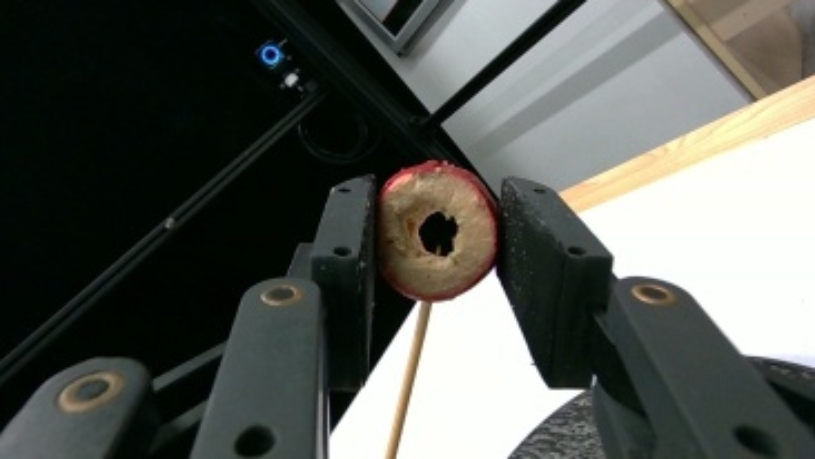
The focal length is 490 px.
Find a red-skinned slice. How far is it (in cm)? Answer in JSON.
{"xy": [435, 199], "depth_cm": 10.7}
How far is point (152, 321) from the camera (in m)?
1.133
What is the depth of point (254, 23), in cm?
151.4
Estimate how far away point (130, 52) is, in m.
1.295
